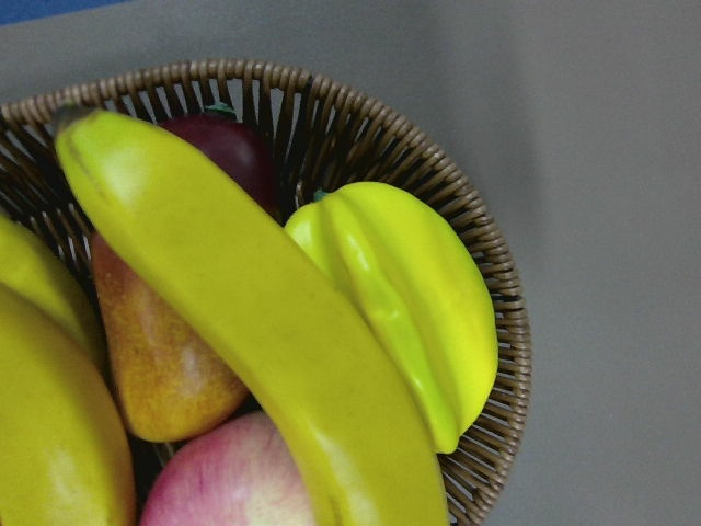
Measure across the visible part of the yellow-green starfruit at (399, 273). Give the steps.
Actual size ≈ 9.4 cm
Endpoints: (341, 188), (487, 400)
Size in the image = sqrt((487 - 341)^2 + (400 - 188)^2) = 257 px
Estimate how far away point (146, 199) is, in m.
0.121
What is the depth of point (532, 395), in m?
0.249
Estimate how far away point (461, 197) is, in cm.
18.8
